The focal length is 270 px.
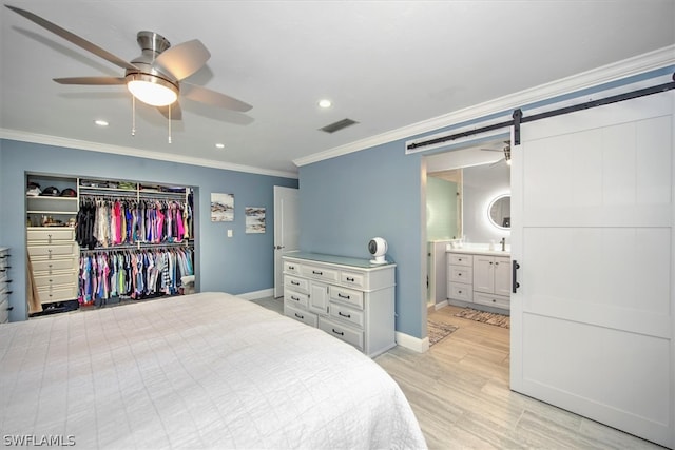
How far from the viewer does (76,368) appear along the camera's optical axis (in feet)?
3.81

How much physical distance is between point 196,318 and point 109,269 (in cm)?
369

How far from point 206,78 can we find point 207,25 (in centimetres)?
56

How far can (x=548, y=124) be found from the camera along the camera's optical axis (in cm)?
202

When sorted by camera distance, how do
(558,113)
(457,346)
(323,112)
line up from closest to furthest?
(558,113)
(323,112)
(457,346)

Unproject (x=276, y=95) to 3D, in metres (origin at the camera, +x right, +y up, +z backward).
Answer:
(-0.49, 1.04, -2.15)

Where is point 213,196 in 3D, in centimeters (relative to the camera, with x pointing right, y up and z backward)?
(-206, 47, -445)

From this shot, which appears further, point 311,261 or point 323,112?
point 311,261

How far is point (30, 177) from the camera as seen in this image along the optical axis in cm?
399

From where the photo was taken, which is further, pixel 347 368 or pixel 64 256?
pixel 64 256

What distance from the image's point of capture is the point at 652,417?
166 centimetres

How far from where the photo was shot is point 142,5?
1.25m

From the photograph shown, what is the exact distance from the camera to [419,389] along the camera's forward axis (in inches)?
88.8

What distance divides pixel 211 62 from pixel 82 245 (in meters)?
4.16

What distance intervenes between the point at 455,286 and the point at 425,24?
411 centimetres

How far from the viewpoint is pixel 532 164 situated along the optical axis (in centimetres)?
209

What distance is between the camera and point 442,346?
3053 millimetres

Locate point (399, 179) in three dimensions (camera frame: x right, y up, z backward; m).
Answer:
(0.70, 0.52, -3.05)

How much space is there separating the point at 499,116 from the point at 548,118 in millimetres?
375

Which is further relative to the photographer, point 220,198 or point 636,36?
point 220,198

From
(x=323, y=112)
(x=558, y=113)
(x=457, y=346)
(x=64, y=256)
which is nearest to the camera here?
(x=558, y=113)

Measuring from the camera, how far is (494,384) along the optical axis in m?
2.30

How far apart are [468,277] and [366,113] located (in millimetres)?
3292
